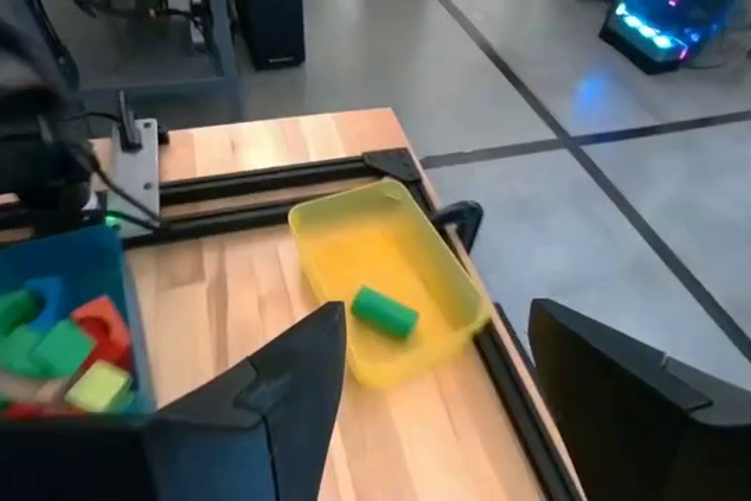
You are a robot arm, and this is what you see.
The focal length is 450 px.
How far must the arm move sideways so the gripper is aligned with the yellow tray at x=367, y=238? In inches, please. Estimate: 1.4 in to the left.
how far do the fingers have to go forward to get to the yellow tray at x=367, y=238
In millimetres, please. 378 mm from the fingertips.
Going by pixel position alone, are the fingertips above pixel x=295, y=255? No.
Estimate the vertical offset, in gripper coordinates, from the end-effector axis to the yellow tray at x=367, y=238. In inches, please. You'd move 4.4 in down.
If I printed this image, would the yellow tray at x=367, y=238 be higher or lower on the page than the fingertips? In the image, the yellow tray at x=367, y=238 appears higher than the fingertips.
